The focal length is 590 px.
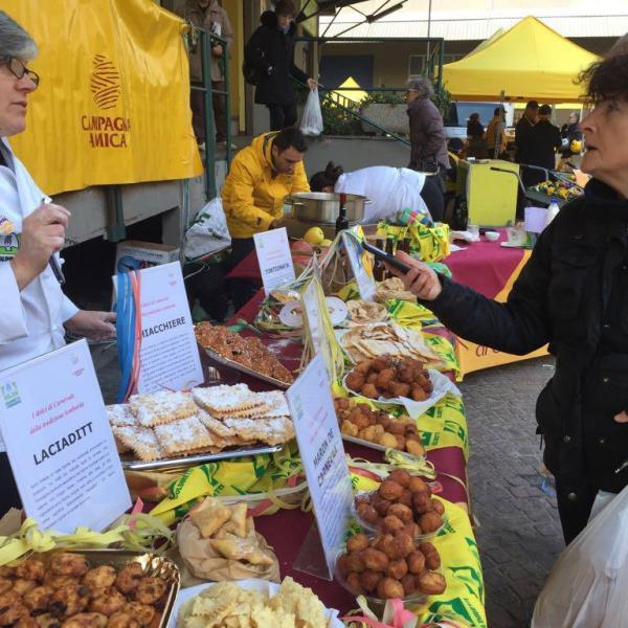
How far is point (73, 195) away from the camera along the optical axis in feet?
13.1

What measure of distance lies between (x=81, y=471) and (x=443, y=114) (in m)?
12.4

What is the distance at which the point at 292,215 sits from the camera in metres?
3.90

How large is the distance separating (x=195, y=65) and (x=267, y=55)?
1.02m

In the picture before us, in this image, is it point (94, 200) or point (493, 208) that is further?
point (493, 208)

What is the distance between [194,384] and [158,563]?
1.01 m

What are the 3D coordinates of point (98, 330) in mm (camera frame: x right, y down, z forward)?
(-740, 56, 2016)

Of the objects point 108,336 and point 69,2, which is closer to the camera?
point 108,336

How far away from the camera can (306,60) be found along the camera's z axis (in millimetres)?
16906

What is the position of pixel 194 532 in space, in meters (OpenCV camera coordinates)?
(-0.24, 0.43, 1.16)

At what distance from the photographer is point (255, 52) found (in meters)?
7.49

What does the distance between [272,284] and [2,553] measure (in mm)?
2047

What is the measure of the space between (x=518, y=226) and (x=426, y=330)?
10.8ft

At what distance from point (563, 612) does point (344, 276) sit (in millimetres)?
1938

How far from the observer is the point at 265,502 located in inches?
55.1

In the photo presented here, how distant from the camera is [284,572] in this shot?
1243 millimetres

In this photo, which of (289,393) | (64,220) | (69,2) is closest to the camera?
(289,393)

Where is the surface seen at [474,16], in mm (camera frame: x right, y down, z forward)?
(6264, -11611, 22844)

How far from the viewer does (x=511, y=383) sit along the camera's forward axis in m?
5.00

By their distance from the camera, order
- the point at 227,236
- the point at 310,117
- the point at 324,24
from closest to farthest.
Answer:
the point at 227,236 → the point at 310,117 → the point at 324,24

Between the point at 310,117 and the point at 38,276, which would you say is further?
the point at 310,117

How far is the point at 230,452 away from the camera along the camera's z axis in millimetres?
1513

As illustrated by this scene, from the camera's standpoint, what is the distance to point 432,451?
1756 mm
